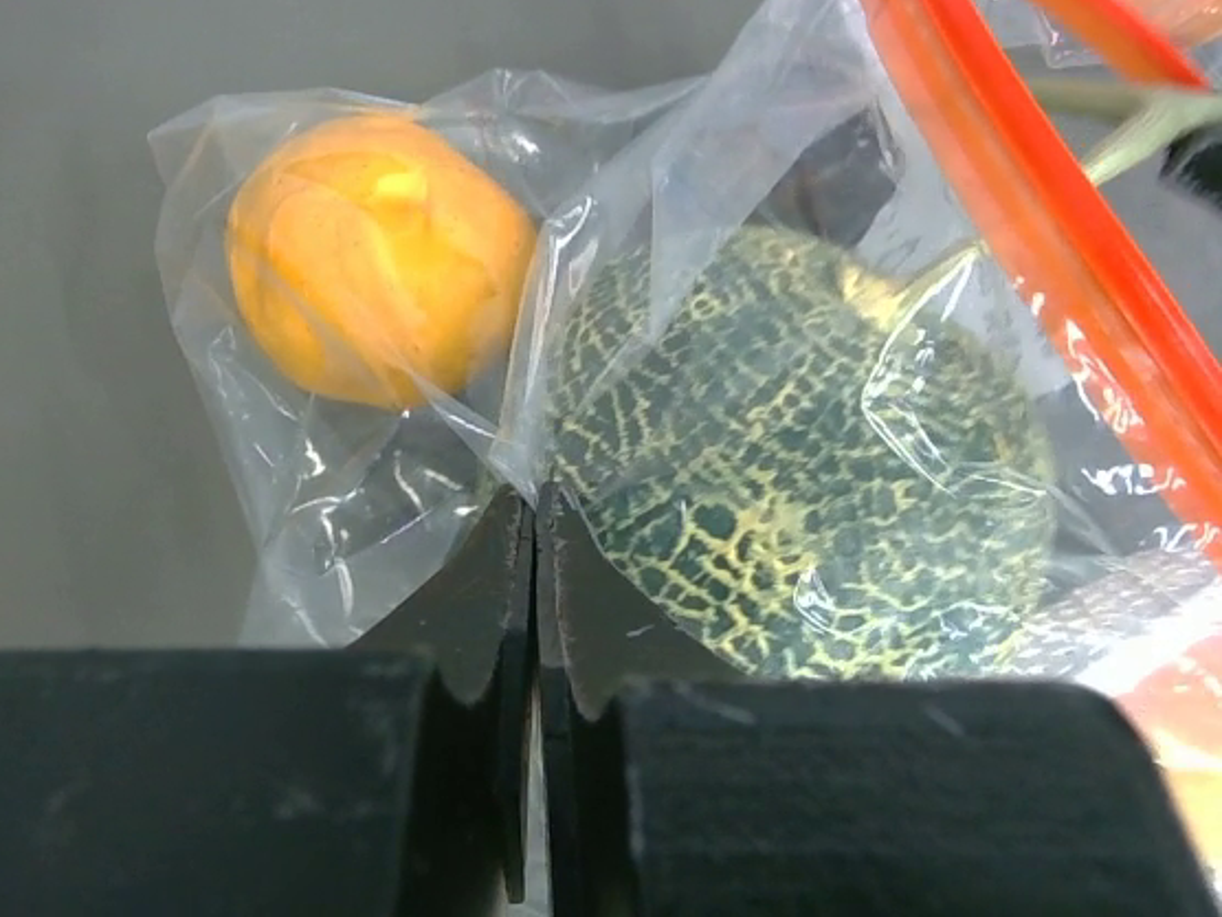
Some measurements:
[request] To crop this photo so the small orange located at (379, 251) is cut out but the dark green netted melon stays in, which side should be trimmed: right or left?
[reply] left
[request] If the arm must grab whichever item is horizontally nearer the right edge of the image, which does it take, the dark green netted melon or the small orange located at (379, 251)?
[reply] the dark green netted melon
